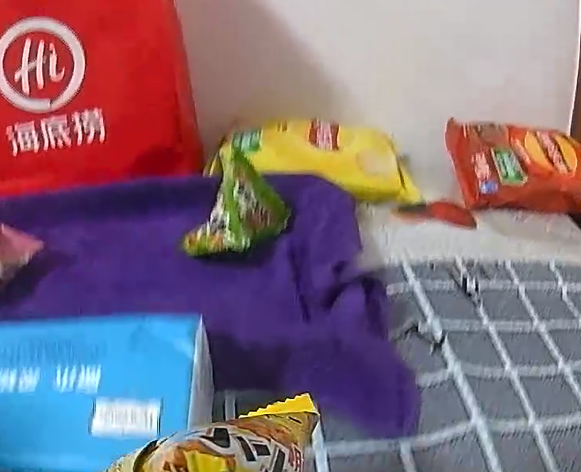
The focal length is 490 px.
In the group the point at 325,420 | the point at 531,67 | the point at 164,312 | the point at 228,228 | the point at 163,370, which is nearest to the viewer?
the point at 163,370

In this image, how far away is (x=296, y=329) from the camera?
0.237 m

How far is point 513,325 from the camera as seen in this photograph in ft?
0.973

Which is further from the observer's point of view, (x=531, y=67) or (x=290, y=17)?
(x=531, y=67)

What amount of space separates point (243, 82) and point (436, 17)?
0.221m

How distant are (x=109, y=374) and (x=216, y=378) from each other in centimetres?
7.4

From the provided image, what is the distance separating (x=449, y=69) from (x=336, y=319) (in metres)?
0.380

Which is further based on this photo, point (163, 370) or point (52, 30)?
point (52, 30)

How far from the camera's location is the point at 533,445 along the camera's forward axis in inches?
8.54

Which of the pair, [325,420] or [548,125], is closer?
[325,420]

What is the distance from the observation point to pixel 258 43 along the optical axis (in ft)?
1.565

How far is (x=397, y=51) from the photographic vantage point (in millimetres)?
492

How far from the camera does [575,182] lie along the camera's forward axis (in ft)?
1.490

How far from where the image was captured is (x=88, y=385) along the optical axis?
174 mm

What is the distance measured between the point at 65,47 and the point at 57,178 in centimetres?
12.4

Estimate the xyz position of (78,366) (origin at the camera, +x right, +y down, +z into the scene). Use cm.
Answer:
(-8.7, 5.2, 18.3)

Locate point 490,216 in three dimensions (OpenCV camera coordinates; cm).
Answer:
(19.2, -2.9, 44.6)

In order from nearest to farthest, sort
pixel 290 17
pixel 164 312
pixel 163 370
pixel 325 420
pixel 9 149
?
1. pixel 163 370
2. pixel 325 420
3. pixel 164 312
4. pixel 9 149
5. pixel 290 17

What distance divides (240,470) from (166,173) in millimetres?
359

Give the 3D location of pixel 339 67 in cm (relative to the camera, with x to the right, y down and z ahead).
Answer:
(5.6, -18.0, 49.6)

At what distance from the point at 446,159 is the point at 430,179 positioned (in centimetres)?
5.8

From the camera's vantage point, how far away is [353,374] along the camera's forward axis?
0.766ft

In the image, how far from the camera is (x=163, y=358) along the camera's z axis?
0.626ft
